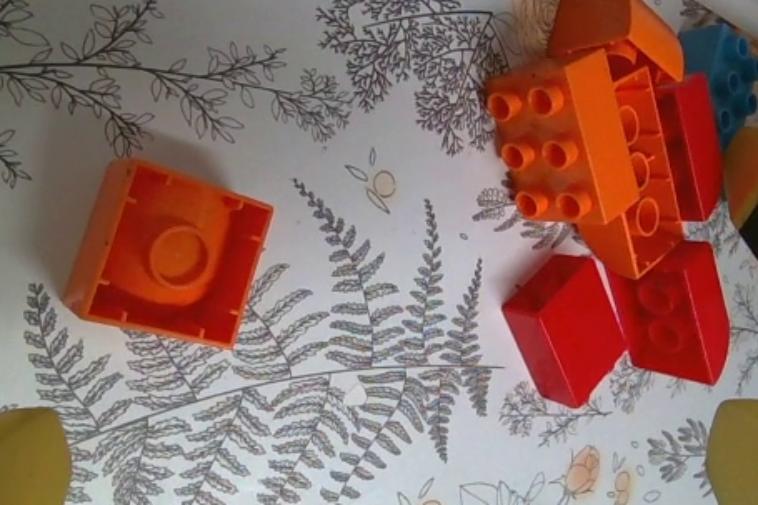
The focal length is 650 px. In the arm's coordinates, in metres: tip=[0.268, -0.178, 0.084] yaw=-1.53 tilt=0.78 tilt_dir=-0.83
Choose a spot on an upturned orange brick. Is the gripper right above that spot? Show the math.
Upturned orange brick: pixel (170, 254)
Going straight down, the gripper lands at: (202, 351)
Gap right in the image ≈ -0.013 m
Gap up in the image ≈ 0.024 m
Image right, in the arm's axes = (cos(yaw), sin(yaw)) = (cos(-1.53), sin(-1.53)) = (0.041, -0.999)
Image up, in the arm's axes = (-sin(yaw), cos(yaw)) = (0.999, 0.041)
Move = gap right × image right + gap up × image up = -0.013 × (0.041, -0.999) + 0.024 × (0.999, 0.041) = (0.023, 0.014) m
Goal = tip + move = (0.268, -0.178) + (0.023, 0.014) = (0.291, -0.164) m
Length of the move = √(0.023² + 0.014²) = 0.027 m
Lined up (within 0.02 m)? 0.027 ≥ 0.02, so no
